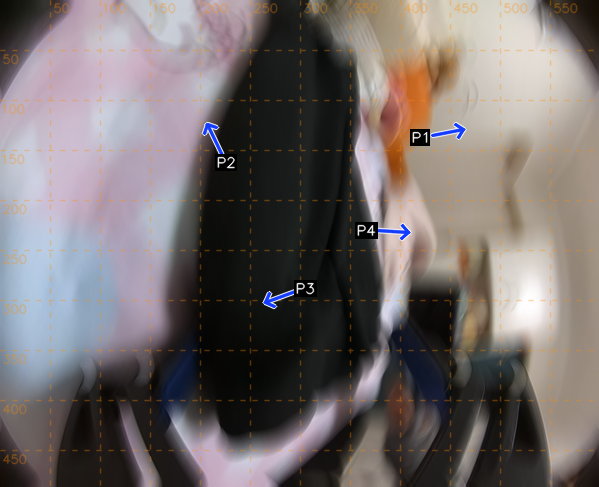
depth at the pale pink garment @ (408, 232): 581 mm
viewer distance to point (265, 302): 106 mm
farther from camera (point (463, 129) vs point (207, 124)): point (463, 129)
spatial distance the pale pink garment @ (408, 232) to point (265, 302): 569 mm
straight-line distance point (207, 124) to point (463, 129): 1960 mm
